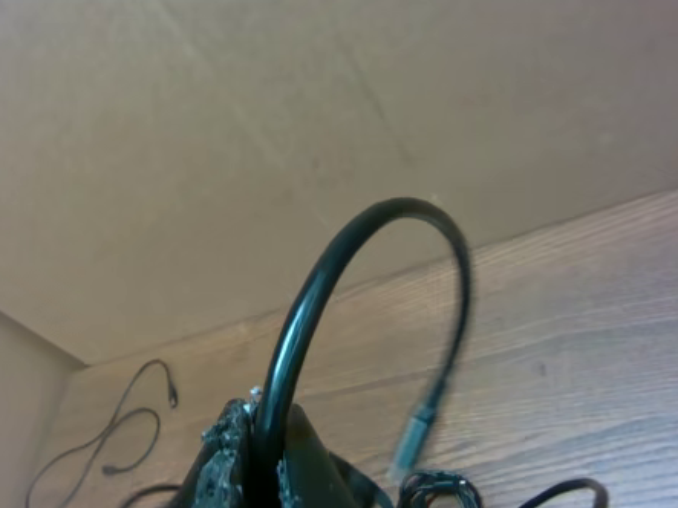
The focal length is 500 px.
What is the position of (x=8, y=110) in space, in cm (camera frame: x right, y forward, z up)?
(-38.8, 53.4, 16.9)

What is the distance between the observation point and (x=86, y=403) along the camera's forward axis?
945mm

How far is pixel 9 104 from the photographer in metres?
0.53

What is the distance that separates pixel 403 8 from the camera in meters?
0.46

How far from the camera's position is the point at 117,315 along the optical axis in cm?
86.3

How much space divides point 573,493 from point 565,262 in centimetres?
25.8

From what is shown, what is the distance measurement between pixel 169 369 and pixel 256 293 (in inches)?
9.55

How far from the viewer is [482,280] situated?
66.7cm

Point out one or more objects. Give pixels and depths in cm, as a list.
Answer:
- brown cardboard wall (172, 141): 57.0 cm
- plug (418, 430): 59.0 cm

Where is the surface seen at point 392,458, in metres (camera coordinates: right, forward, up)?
(0.060, 0.588, -0.235)

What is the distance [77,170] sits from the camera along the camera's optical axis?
23.74 inches

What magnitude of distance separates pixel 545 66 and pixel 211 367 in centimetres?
64.3

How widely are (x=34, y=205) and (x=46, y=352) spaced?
0.50 metres

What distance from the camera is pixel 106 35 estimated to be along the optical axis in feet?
1.54

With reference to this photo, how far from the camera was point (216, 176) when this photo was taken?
61.2 centimetres

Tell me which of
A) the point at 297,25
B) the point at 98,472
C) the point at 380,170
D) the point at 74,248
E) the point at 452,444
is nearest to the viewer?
the point at 297,25

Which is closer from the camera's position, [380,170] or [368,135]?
[368,135]

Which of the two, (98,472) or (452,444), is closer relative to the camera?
(452,444)
